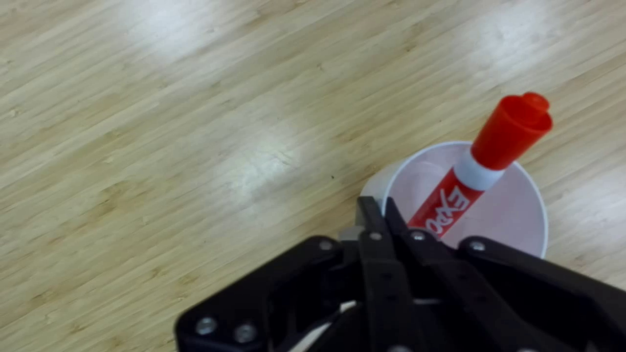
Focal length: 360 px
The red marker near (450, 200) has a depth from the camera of 16 centimeters.
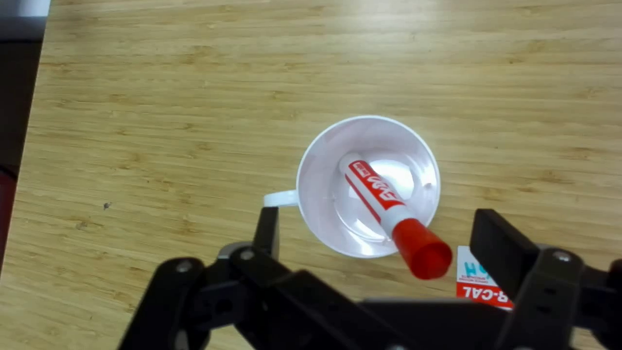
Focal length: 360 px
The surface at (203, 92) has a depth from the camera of 32 centimeters.
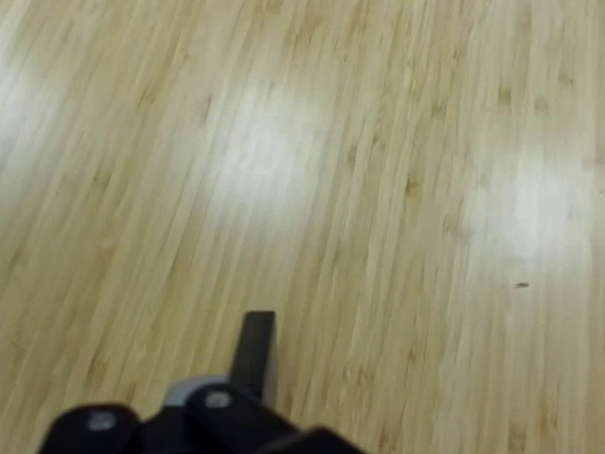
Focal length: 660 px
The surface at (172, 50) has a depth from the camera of 40 centimeters.
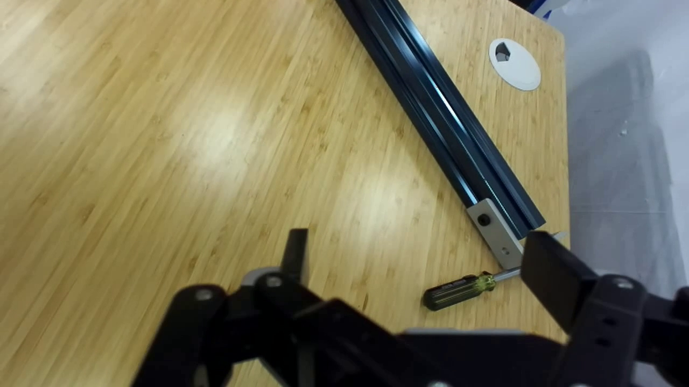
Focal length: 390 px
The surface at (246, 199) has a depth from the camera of 36 centimeters.
